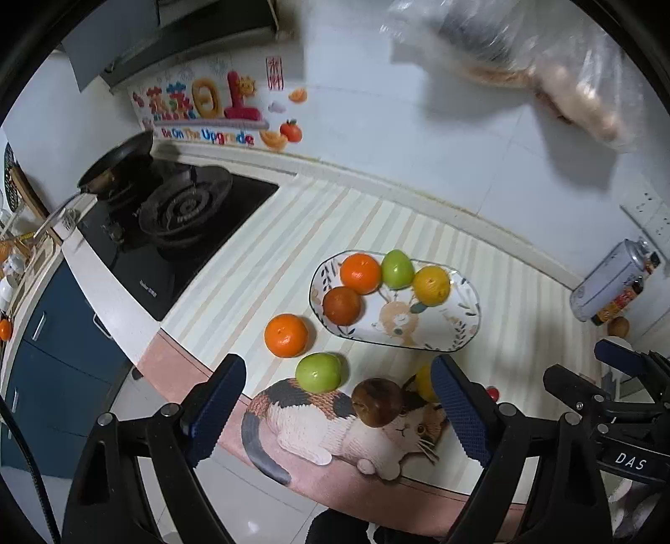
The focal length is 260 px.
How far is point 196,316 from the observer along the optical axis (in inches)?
15.66

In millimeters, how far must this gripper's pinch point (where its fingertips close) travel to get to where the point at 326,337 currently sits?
260

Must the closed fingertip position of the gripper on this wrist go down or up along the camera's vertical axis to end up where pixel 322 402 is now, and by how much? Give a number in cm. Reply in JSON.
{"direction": "down", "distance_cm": 13.0}

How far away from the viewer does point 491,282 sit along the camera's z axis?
0.441 meters

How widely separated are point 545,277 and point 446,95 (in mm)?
445

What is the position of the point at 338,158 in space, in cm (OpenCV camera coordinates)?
(0.4, -28.3, 53.1)

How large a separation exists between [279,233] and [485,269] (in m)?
0.420

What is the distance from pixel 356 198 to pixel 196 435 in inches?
21.74

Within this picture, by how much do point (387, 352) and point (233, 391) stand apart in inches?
12.12

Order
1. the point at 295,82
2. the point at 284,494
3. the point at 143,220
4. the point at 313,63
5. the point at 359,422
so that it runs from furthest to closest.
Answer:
1. the point at 284,494
2. the point at 143,220
3. the point at 295,82
4. the point at 313,63
5. the point at 359,422

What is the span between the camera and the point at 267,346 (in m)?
0.344

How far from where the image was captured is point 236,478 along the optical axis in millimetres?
832

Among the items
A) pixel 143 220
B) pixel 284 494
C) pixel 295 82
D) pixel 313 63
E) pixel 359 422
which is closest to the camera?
pixel 359 422

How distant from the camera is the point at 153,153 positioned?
753 mm

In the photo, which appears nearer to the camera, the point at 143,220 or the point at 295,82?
the point at 295,82

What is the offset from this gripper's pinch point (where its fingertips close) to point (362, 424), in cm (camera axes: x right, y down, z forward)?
(3.6, 15.8, 18.7)

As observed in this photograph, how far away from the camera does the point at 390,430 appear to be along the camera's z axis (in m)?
0.311

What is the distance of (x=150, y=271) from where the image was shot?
44.3 cm

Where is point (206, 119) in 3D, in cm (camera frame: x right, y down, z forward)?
(-38.0, -48.4, 56.7)

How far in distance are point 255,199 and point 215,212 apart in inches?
3.82

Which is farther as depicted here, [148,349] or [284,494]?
[284,494]

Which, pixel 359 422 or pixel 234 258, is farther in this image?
pixel 234 258

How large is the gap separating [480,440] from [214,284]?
1.514 feet

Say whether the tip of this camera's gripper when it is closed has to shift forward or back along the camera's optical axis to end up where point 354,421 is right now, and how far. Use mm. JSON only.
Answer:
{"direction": "forward", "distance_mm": 189}

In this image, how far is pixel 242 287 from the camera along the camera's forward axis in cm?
43.1

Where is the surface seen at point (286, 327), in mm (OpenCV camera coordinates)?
(-68, 58, 341)

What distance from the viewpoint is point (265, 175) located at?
0.601m
